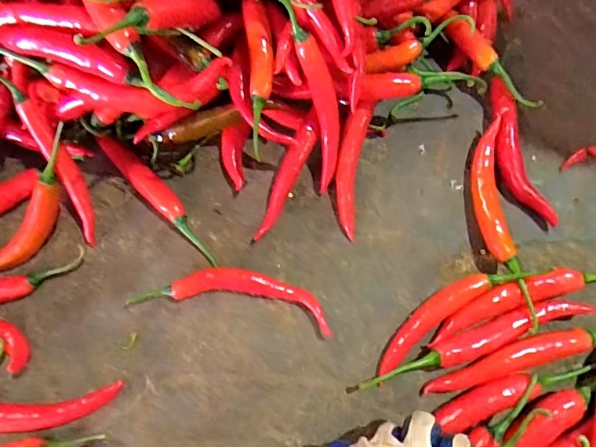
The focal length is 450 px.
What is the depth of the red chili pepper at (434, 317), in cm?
36.5
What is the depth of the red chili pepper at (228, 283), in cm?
37.0
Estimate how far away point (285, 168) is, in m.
0.378
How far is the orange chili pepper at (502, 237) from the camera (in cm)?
38.2
